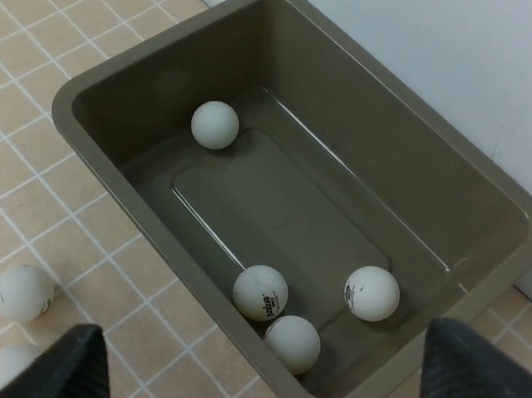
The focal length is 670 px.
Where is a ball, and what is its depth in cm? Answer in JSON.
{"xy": [370, 292], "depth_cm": 47.6}
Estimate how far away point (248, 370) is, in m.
0.477
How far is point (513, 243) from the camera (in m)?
0.461
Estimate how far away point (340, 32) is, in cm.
52.9
